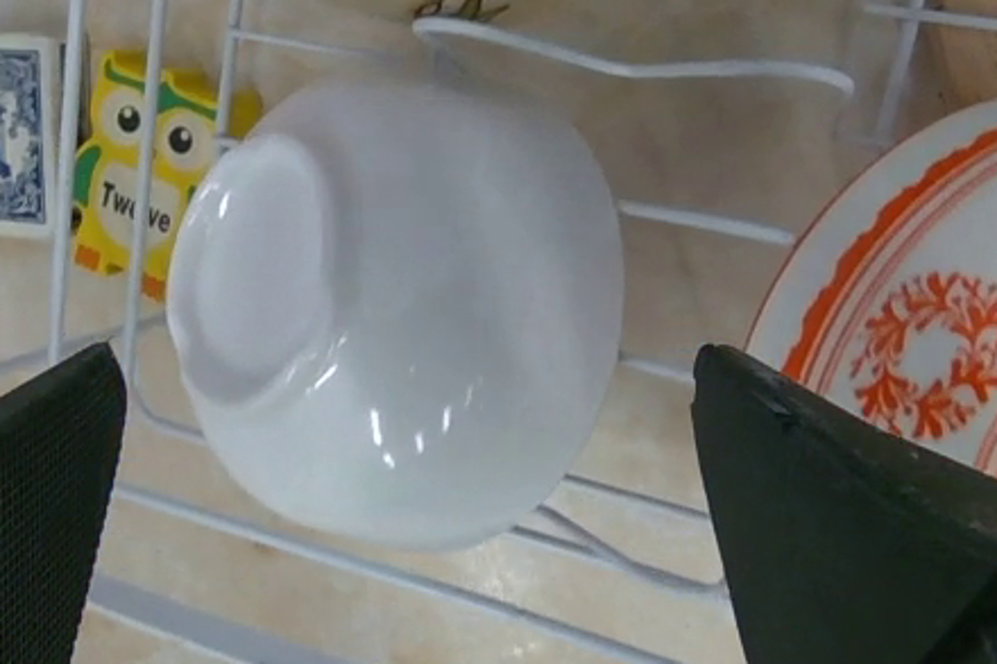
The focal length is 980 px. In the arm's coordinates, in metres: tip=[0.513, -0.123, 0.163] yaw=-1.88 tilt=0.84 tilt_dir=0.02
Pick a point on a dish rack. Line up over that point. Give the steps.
Dish rack: at (556, 533)
Spot straight below the gripper: (468, 336)
Offset right in the image: about -0.004 m
Offset up in the image: about -0.079 m
Image right, in the arm's axes = (cos(yaw), sin(yaw)) = (cos(-1.88), sin(-1.88)) = (-0.304, -0.953)
Image up, in the arm's axes = (-sin(yaw), cos(yaw)) = (0.953, -0.304)
Move = offset right * image right + offset up * image up = -0.004 * (-0.304, -0.953) + (-0.079) * (0.953, -0.304) = (-0.074, 0.028) m
New position = tip + move = (0.513, -0.123) + (-0.074, 0.028) = (0.439, -0.095) m
Distance to move = sqrt((-0.074)^2 + 0.028^2) = 0.079 m
Lined up before moving (within 0.02 m)? 0.079 >= 0.02, so no
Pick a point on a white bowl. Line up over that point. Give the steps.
White bowl: at (395, 300)
Spot straight below the gripper: (468, 336)
Offset right in the image: about -0.013 m
Offset up in the image: about 0.006 m
Image right, in the arm's axes = (cos(yaw), sin(yaw)) = (cos(-1.88), sin(-1.88)) = (-0.304, -0.953)
Image up, in the arm's axes = (-sin(yaw), cos(yaw)) = (0.953, -0.304)
Move = offset right * image right + offset up * image up = -0.013 * (-0.304, -0.953) + 0.006 * (0.953, -0.304) = (0.010, 0.011) m
New position = tip + move = (0.513, -0.123) + (0.010, 0.011) = (0.523, -0.112) m
Distance to move = sqrt(0.010^2 + 0.011^2) = 0.015 m
Lined up before moving (within 0.02 m)? 0.015 < 0.02, so yes
